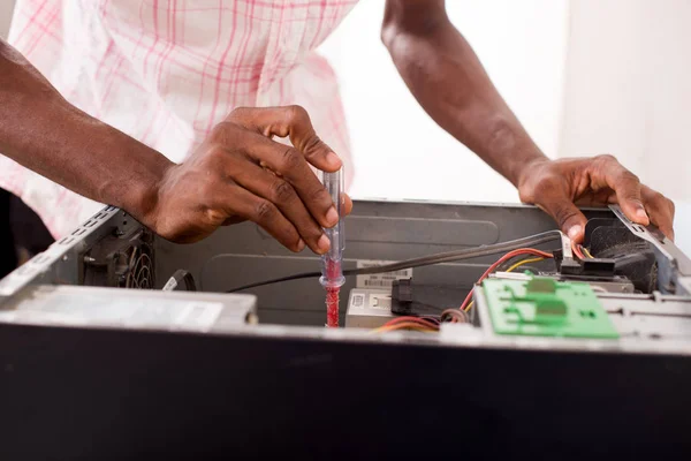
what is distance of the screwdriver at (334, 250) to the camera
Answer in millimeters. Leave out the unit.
783
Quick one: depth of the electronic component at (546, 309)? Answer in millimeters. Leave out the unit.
588
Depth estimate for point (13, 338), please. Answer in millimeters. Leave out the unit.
575
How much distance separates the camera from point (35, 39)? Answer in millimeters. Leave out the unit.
996
